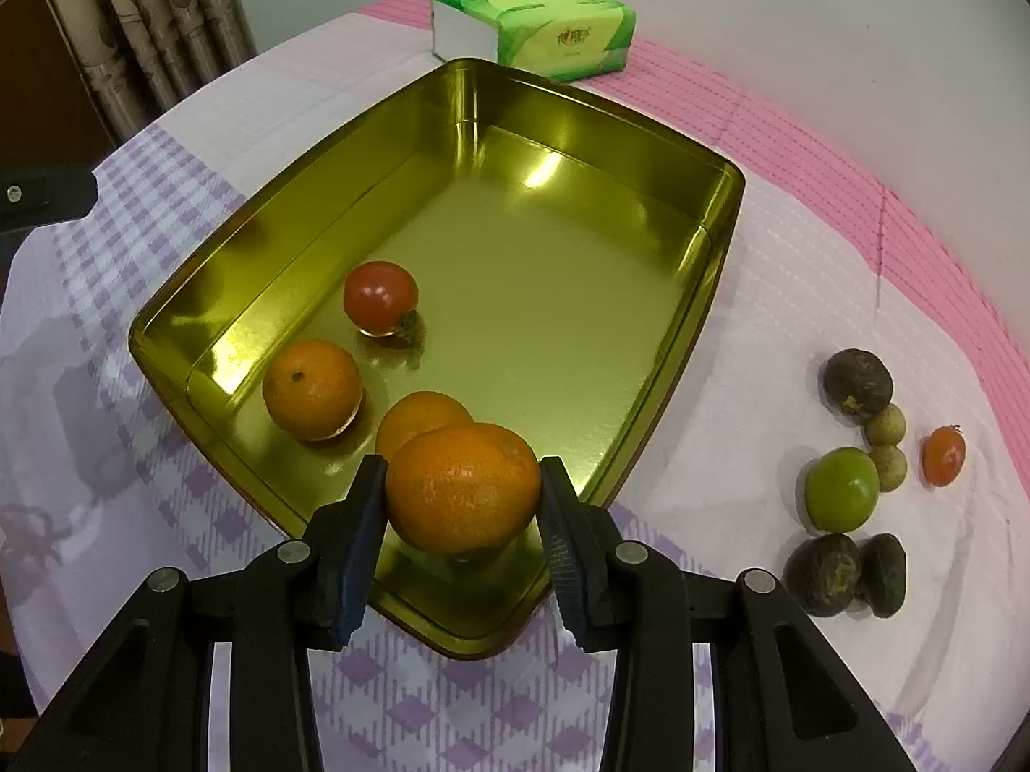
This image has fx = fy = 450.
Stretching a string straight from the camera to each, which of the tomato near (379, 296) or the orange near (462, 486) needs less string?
the orange
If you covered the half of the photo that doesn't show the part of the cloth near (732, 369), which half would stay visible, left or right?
right
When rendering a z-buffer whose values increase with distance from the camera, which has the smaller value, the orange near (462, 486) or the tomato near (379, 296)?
the orange
